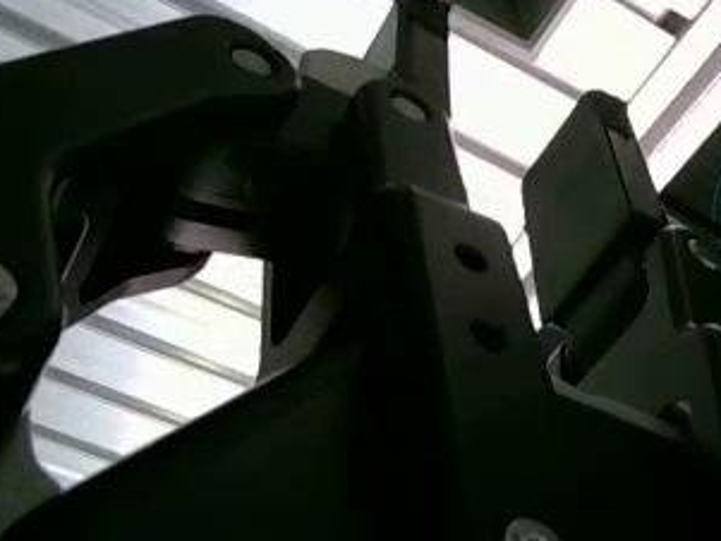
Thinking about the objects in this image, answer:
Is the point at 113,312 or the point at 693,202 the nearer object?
the point at 113,312

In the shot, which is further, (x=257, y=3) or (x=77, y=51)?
(x=257, y=3)

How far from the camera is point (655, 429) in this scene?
0.300ft

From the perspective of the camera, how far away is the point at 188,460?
0.235ft

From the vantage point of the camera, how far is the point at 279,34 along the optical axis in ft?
1.09

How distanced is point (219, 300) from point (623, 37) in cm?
20.3

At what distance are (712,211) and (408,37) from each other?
4.391 ft

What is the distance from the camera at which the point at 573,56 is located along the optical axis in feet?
1.10

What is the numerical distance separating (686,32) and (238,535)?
30.3cm

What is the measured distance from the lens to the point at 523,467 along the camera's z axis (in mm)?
75

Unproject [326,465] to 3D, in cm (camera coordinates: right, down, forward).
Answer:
(-0.2, 1.5, 7.6)

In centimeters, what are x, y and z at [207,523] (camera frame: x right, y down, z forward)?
(-1.0, 1.7, 6.8)

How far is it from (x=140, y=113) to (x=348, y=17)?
24.1 centimetres

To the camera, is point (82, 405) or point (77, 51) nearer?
point (77, 51)

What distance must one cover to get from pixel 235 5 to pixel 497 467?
0.915 ft

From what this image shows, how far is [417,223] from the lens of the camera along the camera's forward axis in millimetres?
93

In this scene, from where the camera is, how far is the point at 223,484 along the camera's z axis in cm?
7.1

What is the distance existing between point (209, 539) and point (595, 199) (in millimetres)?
88

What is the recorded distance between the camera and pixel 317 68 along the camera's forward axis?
12.4cm

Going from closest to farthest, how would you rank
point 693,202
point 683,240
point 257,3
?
1. point 683,240
2. point 257,3
3. point 693,202

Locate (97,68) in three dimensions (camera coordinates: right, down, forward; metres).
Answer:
(-0.028, -0.021, 0.099)

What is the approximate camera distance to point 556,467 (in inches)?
3.03

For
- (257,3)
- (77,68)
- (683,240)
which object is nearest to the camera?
(77,68)
